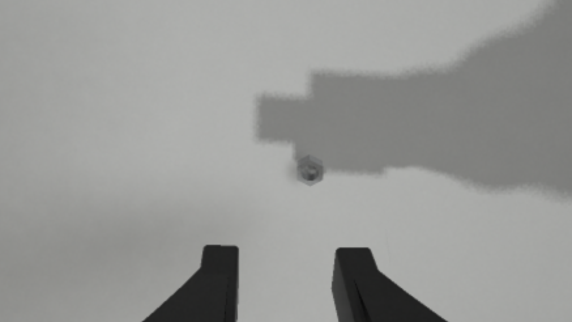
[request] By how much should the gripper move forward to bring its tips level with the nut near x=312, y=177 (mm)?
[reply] 61 millimeters from the fingertips.
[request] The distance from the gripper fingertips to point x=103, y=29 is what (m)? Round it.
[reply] The fingertips are 0.10 meters from point x=103, y=29.
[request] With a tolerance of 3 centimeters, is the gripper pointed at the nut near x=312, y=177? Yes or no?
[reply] yes
